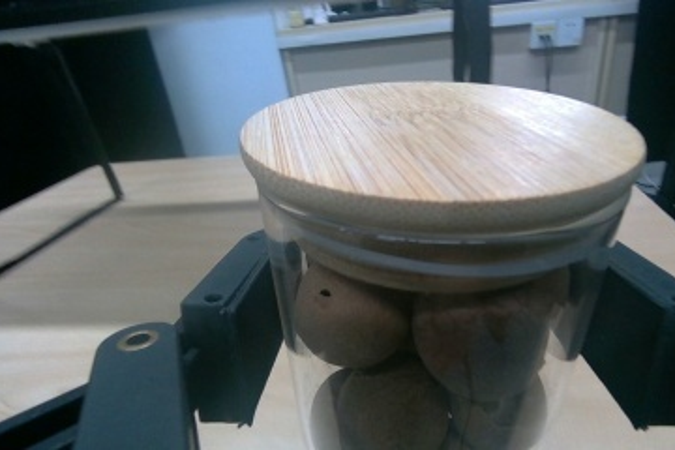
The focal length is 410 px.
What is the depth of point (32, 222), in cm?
46.9
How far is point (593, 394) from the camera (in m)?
0.213
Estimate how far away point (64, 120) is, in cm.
141.6
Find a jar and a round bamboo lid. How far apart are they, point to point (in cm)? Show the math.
Jar: pixel (445, 188), depth ≈ 5.3 cm
Round bamboo lid: pixel (422, 158), depth ≈ 6.2 cm
Difference in the image plane ≈ 0.6 cm
Depth difference = 6.2 − 5.3 = 0.9 cm
Straight-line distance = √(difference in the image plane² + depth difference²) = √(0.6² + 0.9²) = 1.1 cm
